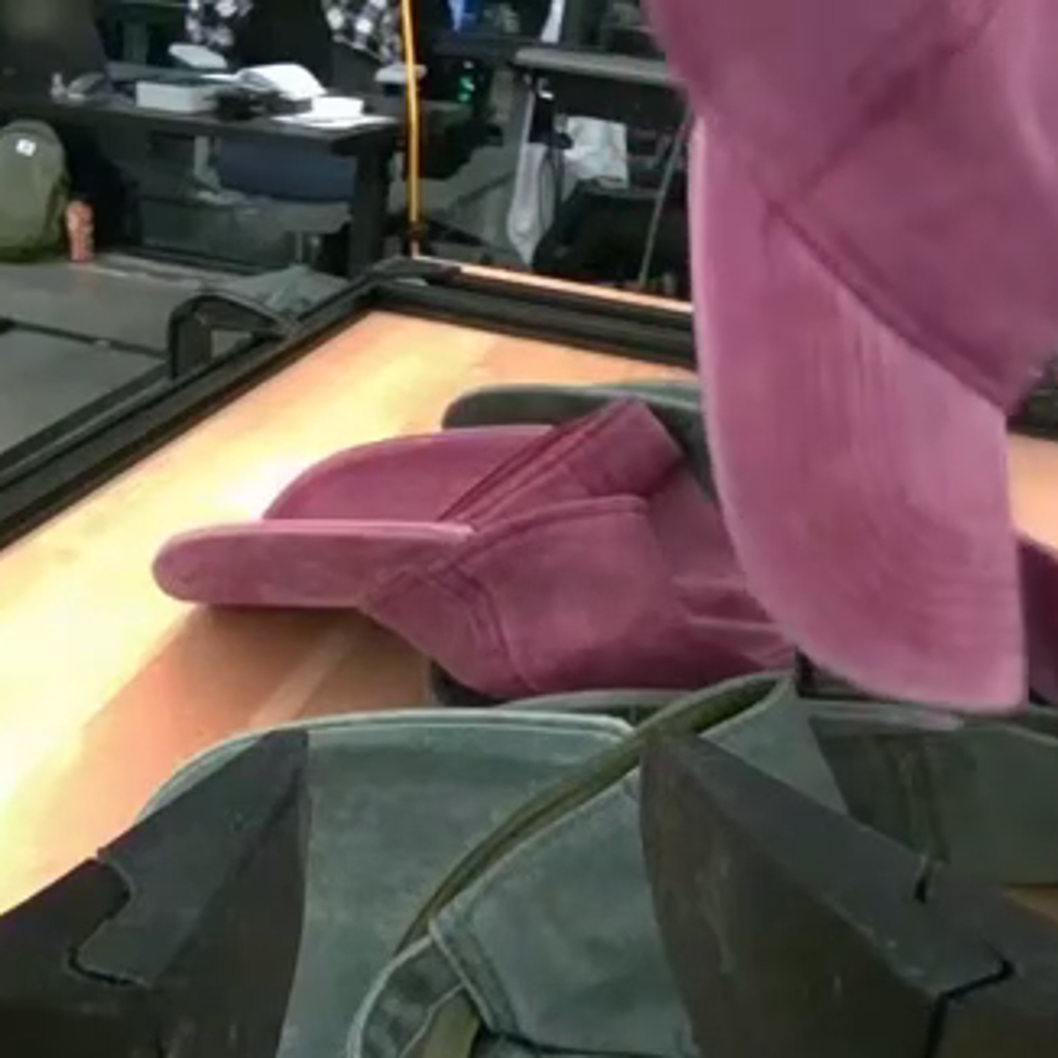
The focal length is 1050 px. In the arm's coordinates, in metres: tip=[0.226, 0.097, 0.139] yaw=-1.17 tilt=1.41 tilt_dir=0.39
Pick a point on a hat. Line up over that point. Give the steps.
Hat: pixel (923, 141)
Where the gripper would land: below the picture
Error right in the picture: about 0.078 m
Error up in the picture: about 0.113 m
Picture right, in the arm's axes = (cos(yaw), sin(yaw)) = (cos(-1.17), sin(-1.17)) = (0.390, -0.921)
Picture up, in the arm's axes = (-sin(yaw), cos(yaw)) = (0.921, 0.390)
Move = error right * picture right + error up * picture up = 0.078 * (0.390, -0.921) + 0.113 * (0.921, 0.390) = (0.134, -0.028) m
Target = tip + move = (0.226, 0.097) + (0.134, -0.028) = (0.360, 0.069) m
Distance to move = sqrt(0.134^2 + (-0.028)^2) = 0.137 m
Lined up before the move (within 0.02 m)? 0.137 >= 0.02, so no
